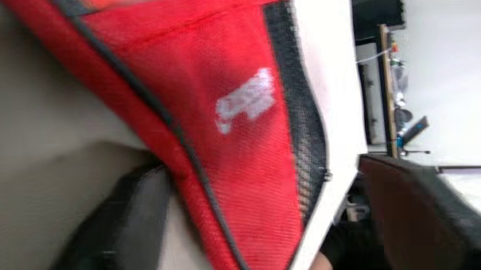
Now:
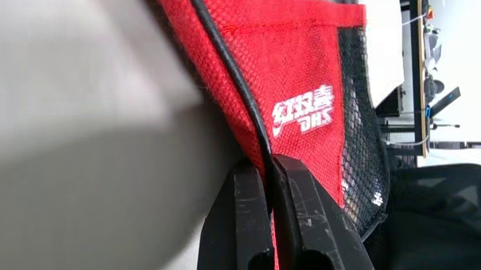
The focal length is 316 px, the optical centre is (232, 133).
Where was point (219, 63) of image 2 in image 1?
moved
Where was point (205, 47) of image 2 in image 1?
moved
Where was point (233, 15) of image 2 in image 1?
moved
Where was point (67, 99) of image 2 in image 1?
out of view
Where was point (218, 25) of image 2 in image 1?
moved
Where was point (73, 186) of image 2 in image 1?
out of view
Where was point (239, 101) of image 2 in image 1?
moved
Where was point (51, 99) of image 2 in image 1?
out of view
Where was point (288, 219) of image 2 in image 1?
on the gripper
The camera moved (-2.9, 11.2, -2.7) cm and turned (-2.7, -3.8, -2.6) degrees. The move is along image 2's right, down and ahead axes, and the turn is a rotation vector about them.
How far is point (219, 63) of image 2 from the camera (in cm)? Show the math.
In image 1: it moved, so can't triangulate
Estimated depth: about 7.9 cm
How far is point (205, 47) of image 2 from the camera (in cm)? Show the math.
In image 1: it moved, so can't triangulate
Estimated depth: about 7.7 cm
